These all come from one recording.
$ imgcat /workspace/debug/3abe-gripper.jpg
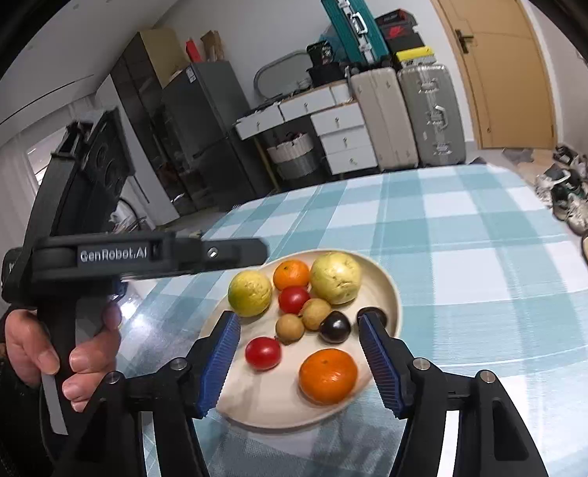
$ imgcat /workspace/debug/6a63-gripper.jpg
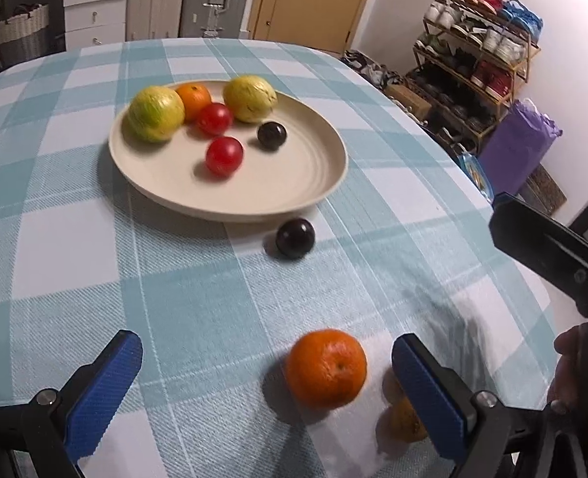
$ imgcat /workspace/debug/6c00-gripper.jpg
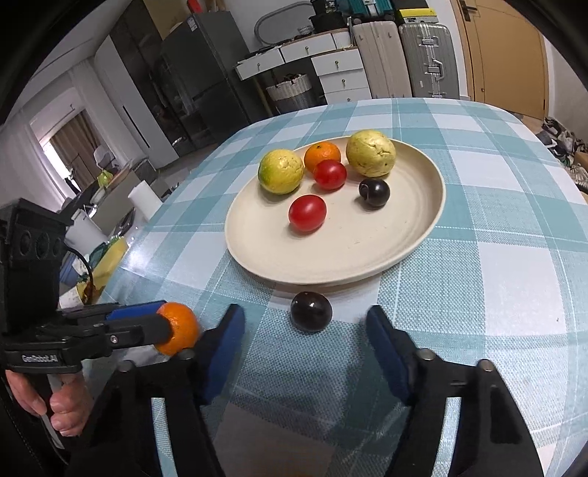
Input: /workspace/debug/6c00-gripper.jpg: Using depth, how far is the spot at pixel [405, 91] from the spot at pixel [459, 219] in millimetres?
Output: 1567
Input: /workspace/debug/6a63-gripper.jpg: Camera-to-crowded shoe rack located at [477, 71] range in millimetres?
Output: 1190
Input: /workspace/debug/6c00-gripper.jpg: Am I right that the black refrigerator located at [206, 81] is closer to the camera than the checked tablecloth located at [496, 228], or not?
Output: Nope.
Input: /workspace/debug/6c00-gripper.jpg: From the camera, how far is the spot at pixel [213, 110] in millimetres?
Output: 1684
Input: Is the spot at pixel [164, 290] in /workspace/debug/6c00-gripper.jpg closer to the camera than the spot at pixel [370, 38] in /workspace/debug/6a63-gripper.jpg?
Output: Yep.
